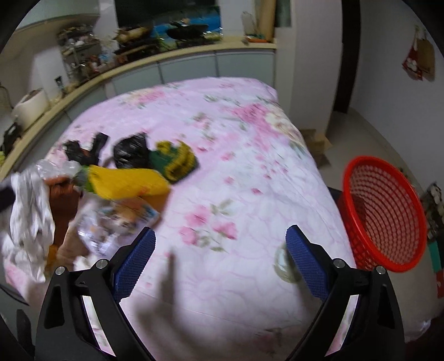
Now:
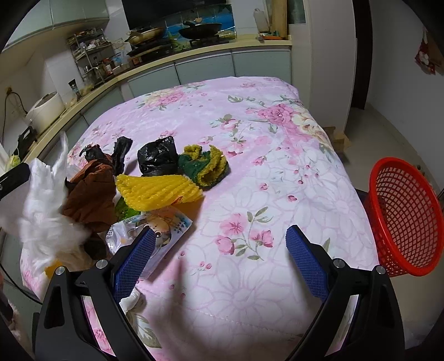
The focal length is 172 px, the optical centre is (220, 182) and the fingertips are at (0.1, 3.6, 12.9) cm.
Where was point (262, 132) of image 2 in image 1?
[232, 129]
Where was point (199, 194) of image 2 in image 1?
[167, 187]
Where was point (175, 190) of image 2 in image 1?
[143, 182]
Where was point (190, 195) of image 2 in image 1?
[157, 187]
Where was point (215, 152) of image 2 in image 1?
[184, 147]
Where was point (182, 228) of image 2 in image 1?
[147, 218]
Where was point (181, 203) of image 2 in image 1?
[149, 196]
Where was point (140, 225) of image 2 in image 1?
[111, 216]
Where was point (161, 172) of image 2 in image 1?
[132, 166]
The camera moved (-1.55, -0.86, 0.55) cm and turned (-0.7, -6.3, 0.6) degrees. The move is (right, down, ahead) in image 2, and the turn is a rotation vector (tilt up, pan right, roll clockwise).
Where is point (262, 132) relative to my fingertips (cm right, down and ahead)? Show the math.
Same point in image 1: (232, 129)
Lens distortion: too large to triangulate
Depth ≈ 23.1 cm
Right of the camera ≈ 6.0 cm
Down from the camera ≈ -7.1 cm
Offset = (right, down, depth) - fingertips = (6.0, -7.1, 23.1) - (0.1, 3.6, 12.9) = (5.9, -10.7, 10.2) cm
Between the fingers? no
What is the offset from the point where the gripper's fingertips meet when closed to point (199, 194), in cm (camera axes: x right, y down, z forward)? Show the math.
Same point in image 1: (167, 187)
Lens distortion: too large to triangulate
Depth ≈ 17.2 cm
Right of the camera = (x - centre x) × depth / focal length = (199 - 220) × 17.2 / 172 = -2.1 cm
Down from the camera = (y - centre y) × depth / focal length = (194 - 182) × 17.2 / 172 = 1.2 cm
Offset = (right, down, depth) - fingertips = (-2.1, 1.2, 17.2) - (0.1, 3.6, 12.9) = (-2.2, -2.4, 4.3) cm
Between the fingers? no
